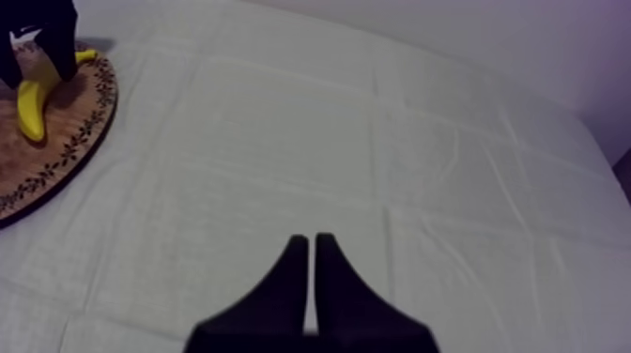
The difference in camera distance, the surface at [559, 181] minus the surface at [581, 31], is -8 cm.
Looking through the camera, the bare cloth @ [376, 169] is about 39 cm away.
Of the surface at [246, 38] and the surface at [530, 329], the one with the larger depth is the surface at [246, 38].
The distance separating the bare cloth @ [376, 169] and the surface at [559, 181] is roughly 32 cm.
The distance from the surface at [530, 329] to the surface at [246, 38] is 51 cm.
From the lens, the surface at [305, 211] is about 33 cm away.
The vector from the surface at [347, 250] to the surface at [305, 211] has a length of 5 cm.
